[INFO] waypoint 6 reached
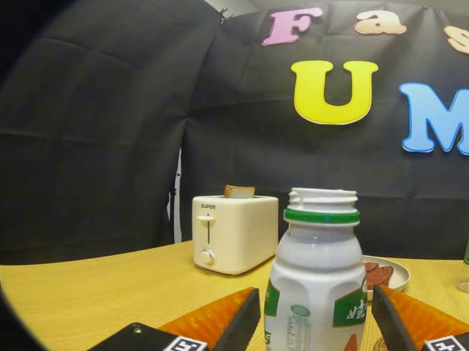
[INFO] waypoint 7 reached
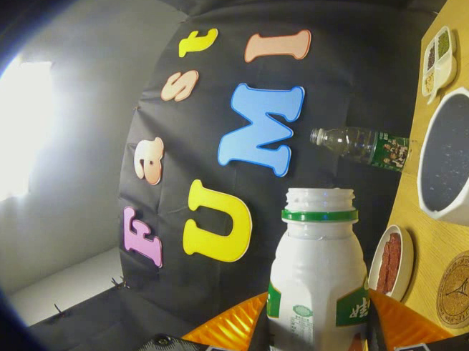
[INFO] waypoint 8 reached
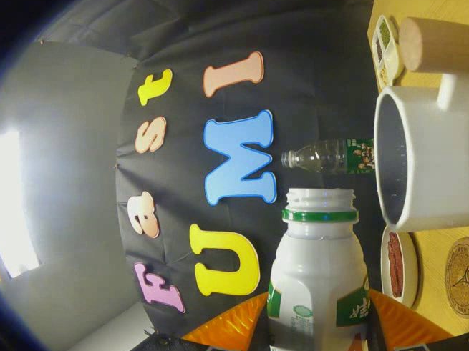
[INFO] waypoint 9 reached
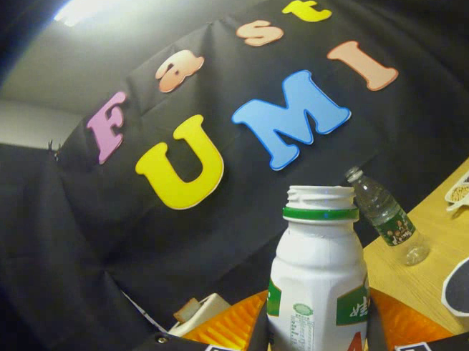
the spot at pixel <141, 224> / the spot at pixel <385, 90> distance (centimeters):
110.1
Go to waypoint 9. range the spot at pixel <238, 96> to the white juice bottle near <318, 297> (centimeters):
87.4
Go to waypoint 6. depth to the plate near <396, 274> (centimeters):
28.0
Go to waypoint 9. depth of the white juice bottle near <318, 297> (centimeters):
8.2
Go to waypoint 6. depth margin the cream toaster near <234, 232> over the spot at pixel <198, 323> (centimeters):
29.5
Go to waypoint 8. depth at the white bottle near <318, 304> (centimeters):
8.2
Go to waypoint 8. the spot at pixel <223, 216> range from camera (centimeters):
87.7
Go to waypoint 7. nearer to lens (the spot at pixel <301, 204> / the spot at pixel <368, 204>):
spot at pixel <301, 204>
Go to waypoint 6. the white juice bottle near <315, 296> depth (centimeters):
8.8
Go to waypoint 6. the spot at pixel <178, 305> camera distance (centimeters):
26.9
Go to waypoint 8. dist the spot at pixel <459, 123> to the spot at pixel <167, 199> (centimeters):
106.3
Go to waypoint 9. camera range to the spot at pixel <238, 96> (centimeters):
85.7
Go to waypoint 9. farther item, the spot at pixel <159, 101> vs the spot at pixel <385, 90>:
spot at pixel <159, 101>
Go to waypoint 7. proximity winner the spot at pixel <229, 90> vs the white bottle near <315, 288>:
white bottle near <315, 288>
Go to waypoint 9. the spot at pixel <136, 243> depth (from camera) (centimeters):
84.3
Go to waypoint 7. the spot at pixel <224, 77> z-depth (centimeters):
95.7
